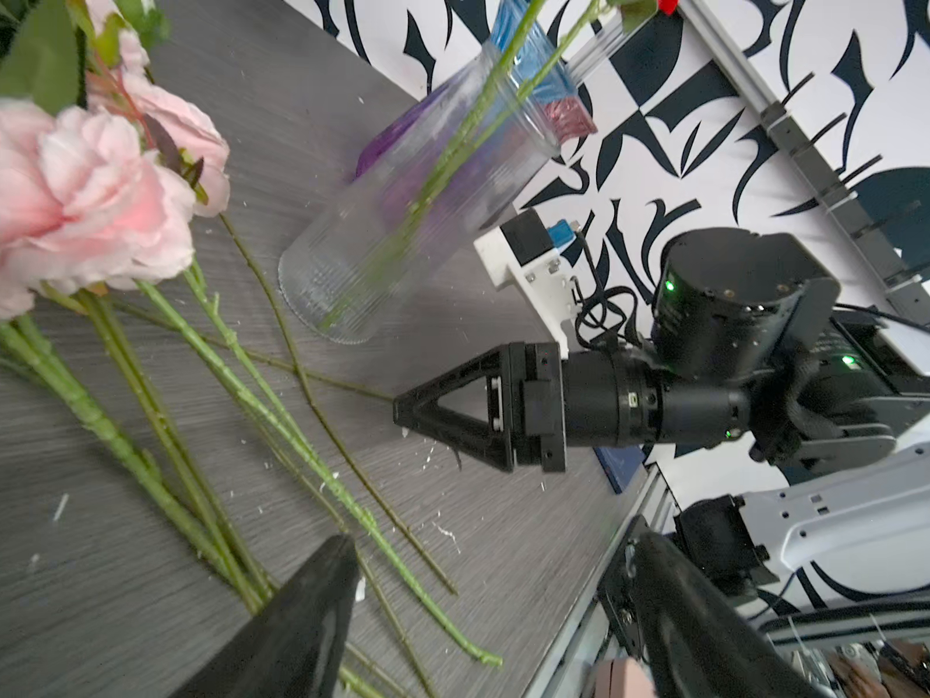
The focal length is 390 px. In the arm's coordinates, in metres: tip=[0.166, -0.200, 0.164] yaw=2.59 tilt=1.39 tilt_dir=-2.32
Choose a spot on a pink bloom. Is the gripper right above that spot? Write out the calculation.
Pink bloom: pixel (43, 197)
Where the gripper would land: (208, 668)
Error right in the image ≈ -0.129 m
Error up in the image ≈ 0.084 m
Image right, in the arm's axes = (cos(yaw), sin(yaw)) = (cos(2.59), sin(2.59)) = (-0.852, 0.524)
Image up, in the arm's axes = (-sin(yaw), cos(yaw)) = (-0.524, -0.852)
Move = error right × image right + error up × image up = -0.129 × (-0.852, 0.524) + 0.084 × (-0.524, -0.852) = (0.066, -0.139) m
Target = tip + move = (0.166, -0.200) + (0.066, -0.139) = (0.232, -0.339) m
Distance to move = √(0.066² + (-0.139)²) = 0.154 m
Lined up (within 0.02 m)? 0.154 ≥ 0.02, so no
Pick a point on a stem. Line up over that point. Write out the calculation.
Stem: pixel (268, 293)
Where the gripper would land: (208, 668)
Error right in the image ≈ -0.057 m, after correcting for the viewing angle (in raw pixels, the point is right of the landing spot)
Error up in the image ≈ 0.182 m
Image right, in the arm's axes = (cos(yaw), sin(yaw)) = (cos(2.59), sin(2.59)) = (-0.852, 0.524)
Image up, in the arm's axes = (-sin(yaw), cos(yaw)) = (-0.524, -0.852)
Move = error right × image right + error up × image up = -0.057 × (-0.852, 0.524) + 0.182 × (-0.524, -0.852) = (-0.047, -0.185) m
Target = tip + move = (0.166, -0.200) + (-0.047, -0.185) = (0.119, -0.385) m
Distance to move = √((-0.047)² + (-0.185)²) = 0.191 m
Lined up before the move (within 0.02 m)? 0.191 ≥ 0.02, so no
